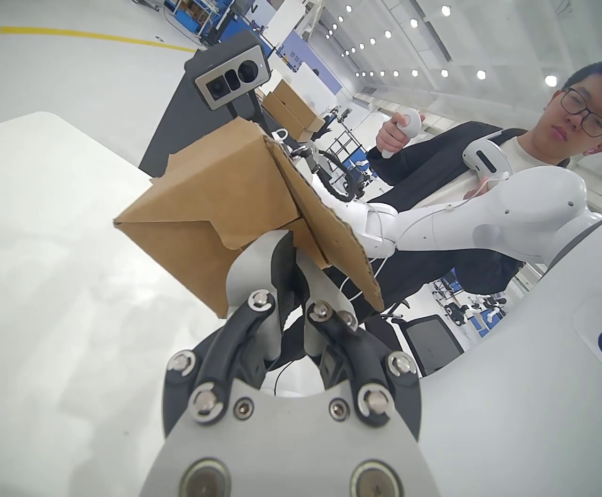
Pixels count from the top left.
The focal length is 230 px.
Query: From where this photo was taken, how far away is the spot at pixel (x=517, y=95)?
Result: Measured from the camera, the spot at pixel (x=517, y=95) is 3.61 m away.
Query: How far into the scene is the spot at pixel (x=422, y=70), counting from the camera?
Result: The spot at pixel (x=422, y=70) is at a depth of 5.17 m.
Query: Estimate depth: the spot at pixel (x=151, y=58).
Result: From the viewpoint of this photo, the spot at pixel (x=151, y=58) is 2.53 m away.
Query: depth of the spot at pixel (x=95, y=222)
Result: The photo places the spot at pixel (x=95, y=222) at a depth of 0.40 m.
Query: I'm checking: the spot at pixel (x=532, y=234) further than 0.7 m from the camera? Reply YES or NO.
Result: NO
